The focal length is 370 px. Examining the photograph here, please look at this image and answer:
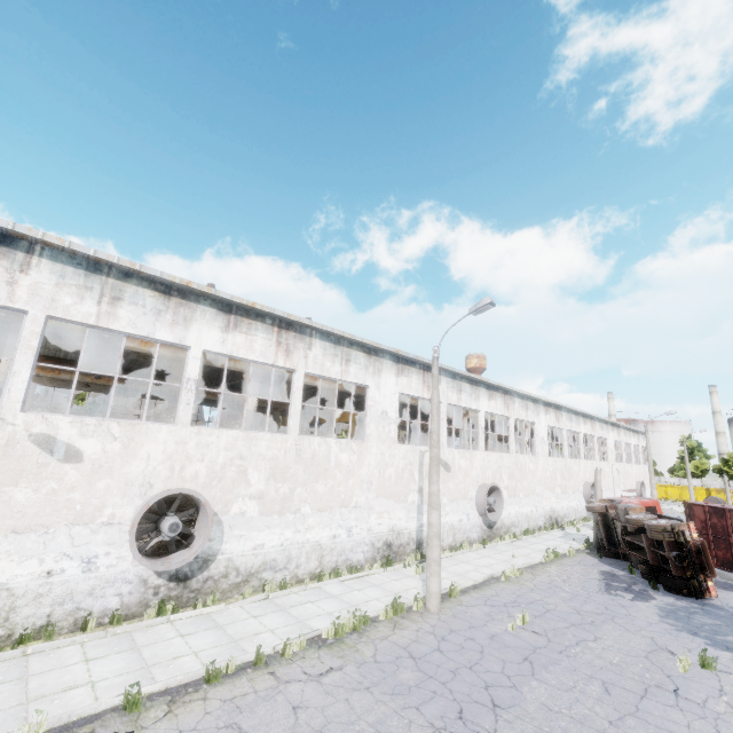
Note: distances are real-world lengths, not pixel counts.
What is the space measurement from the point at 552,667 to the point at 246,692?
23.7ft

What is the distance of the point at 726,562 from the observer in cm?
1880

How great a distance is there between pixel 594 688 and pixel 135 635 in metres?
11.1

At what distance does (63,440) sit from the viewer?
32.0 feet

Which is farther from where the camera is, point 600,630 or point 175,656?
point 600,630

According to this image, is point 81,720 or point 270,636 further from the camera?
point 270,636

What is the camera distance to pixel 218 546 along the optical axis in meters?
12.0

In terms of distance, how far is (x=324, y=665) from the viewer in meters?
8.41

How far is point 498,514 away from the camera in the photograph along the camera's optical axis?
73.6 feet

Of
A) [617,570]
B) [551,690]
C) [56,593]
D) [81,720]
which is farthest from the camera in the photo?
[617,570]

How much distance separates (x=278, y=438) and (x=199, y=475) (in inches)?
120

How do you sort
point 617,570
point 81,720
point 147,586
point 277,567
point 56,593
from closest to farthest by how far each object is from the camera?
point 81,720 < point 56,593 < point 147,586 < point 277,567 < point 617,570

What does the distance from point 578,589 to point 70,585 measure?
17417 mm

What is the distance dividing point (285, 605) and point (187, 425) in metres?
6.52

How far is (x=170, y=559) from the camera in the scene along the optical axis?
1083cm

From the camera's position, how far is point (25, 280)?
9688 millimetres

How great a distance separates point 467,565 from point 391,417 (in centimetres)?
779

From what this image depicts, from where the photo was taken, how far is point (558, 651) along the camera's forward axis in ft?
32.2

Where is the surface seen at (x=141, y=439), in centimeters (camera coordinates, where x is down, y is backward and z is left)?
(217, -1095, 673)

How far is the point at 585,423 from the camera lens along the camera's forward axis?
3669 centimetres

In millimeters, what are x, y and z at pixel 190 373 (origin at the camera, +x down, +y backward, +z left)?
(247, -12141, 5824)

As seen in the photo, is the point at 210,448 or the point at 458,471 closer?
the point at 210,448

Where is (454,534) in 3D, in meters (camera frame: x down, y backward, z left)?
(9.28, -20.27, -4.84)
